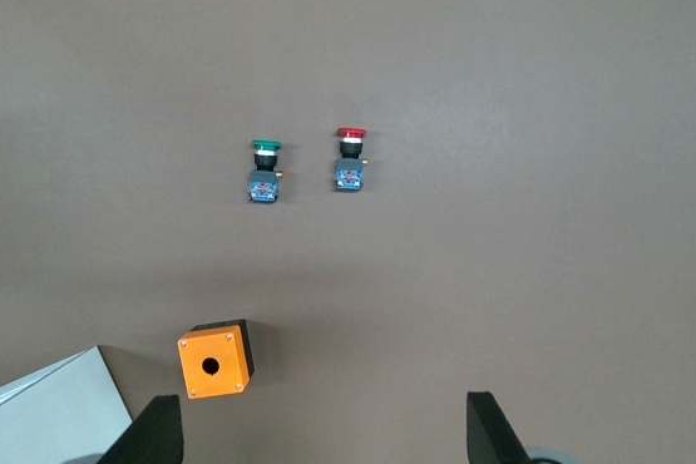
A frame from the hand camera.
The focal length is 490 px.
**Question:** Determine whether the orange box seen at (216,349) is narrower than 0.07 m.
(A) Yes
(B) No
**Answer:** B

**Question:** Determine the distance from the orange box seen at (216,349) to the red cap seen at (349,132).
(A) 1.144 m
(B) 0.604 m
(C) 0.168 m
(D) 0.319 m
**Answer:** D

